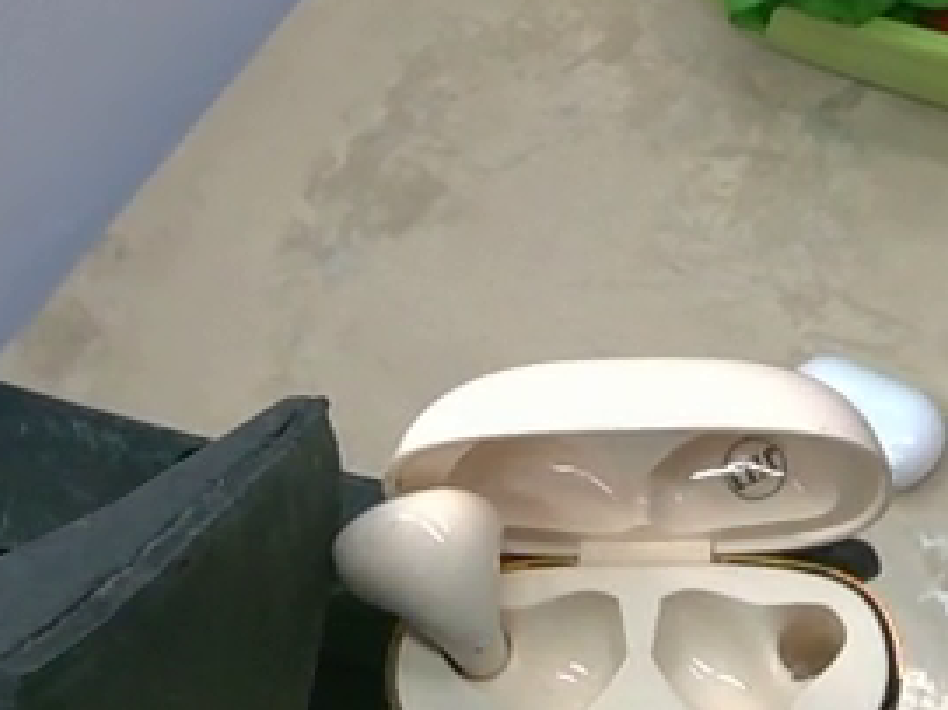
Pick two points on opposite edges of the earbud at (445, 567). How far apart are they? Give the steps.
Actual span ≈ 1.5 cm
Opposite edges: (406, 622), (493, 504)
Span in pixels = sqrt((493 - 406)^2 + (622 - 504)^2) = 147 px
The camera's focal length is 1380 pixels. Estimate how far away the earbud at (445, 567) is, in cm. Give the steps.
Distance from the camera = focal length * actual span / span in pixels = 1380 * 1.5 / 147 = 14.1 cm
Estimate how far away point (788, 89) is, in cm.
64.5
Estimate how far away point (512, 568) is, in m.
0.15
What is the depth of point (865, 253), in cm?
58.6
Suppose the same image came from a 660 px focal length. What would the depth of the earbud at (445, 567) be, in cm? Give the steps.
Distance from the camera = focal length * actual span / span in pixels = 660 * 1.5 / 147 = 6.7 cm
